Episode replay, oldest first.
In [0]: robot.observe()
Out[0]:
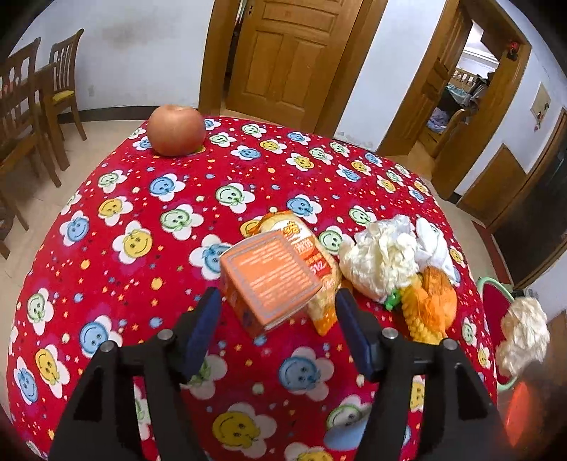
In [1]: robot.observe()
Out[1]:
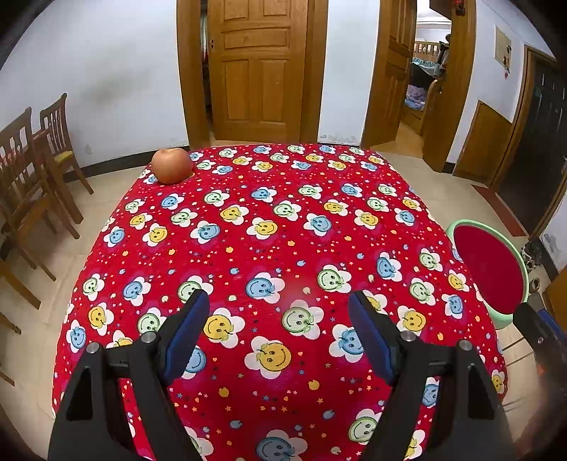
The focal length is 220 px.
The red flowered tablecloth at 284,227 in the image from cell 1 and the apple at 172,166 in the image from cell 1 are 8.8 inches apart.
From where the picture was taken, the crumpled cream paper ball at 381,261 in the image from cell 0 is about 5.1 inches away.
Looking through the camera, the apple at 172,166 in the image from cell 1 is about 12.9 inches away.
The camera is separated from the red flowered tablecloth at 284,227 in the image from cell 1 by 10.9 inches.
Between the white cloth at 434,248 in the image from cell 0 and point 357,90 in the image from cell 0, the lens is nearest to the white cloth at 434,248 in the image from cell 0.
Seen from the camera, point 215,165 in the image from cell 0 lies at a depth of 9.3 inches.
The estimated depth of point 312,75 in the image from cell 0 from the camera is 48.7 inches.
